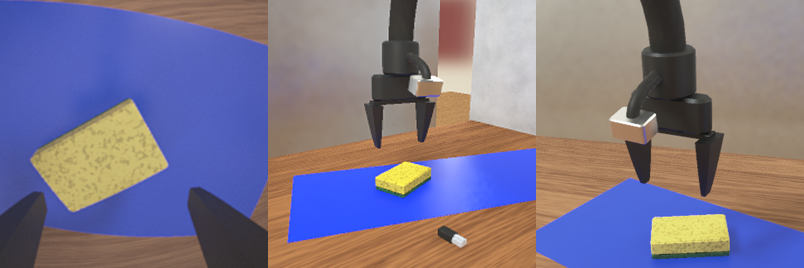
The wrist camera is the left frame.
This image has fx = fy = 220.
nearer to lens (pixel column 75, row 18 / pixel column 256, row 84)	Pixel column 75, row 18.
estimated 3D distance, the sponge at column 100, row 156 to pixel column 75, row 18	4.4 inches.
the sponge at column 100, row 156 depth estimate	6.7 inches.
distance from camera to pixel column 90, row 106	7.1 inches.
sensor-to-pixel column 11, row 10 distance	5.6 inches.
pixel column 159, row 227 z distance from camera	9.3 inches.
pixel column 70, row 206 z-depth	7.3 inches.
